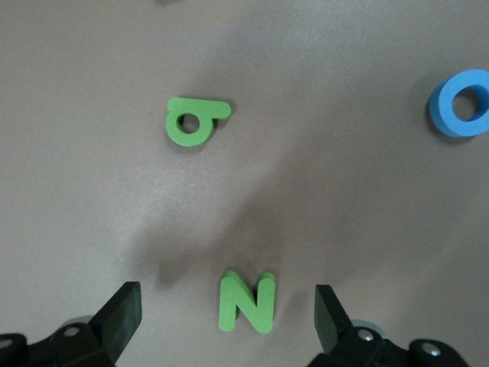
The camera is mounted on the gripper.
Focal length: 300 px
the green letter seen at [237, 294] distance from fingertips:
8 millimetres.
